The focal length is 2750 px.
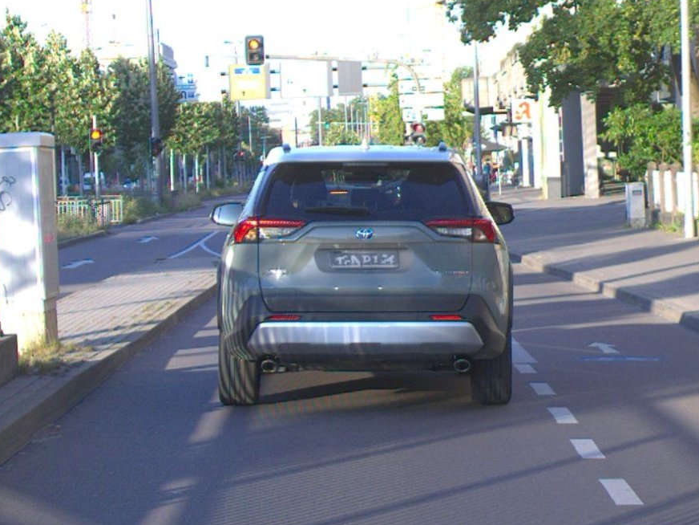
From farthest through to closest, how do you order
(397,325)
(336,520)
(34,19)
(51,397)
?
1. (34,19)
2. (51,397)
3. (397,325)
4. (336,520)

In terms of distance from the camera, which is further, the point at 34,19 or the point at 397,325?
the point at 34,19

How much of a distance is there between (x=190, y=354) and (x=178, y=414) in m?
6.21

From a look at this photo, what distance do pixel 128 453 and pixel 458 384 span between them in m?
2.33

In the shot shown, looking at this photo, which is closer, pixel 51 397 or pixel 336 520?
pixel 336 520

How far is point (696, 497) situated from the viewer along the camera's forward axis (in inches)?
518

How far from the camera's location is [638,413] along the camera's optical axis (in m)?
17.7

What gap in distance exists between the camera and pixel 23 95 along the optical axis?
66.3 metres

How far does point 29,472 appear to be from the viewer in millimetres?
14308

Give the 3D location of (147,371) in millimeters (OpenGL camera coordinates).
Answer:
(-1574, -844, -21505)

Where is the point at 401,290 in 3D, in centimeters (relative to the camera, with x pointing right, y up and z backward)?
(31, -17, -1621)

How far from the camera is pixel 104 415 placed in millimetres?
17630

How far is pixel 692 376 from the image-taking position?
21.0 m

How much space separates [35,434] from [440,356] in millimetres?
2572

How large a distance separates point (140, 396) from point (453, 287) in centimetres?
377

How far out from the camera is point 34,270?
21.3 meters

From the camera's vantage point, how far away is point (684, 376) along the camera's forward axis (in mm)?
20828

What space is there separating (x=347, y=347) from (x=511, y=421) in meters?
1.51

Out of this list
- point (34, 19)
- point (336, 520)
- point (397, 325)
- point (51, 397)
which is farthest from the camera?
point (34, 19)

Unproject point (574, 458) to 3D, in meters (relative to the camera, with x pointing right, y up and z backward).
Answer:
(1.22, -1.06, -14.98)

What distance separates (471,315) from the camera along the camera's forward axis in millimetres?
16282

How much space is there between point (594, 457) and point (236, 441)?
2206mm
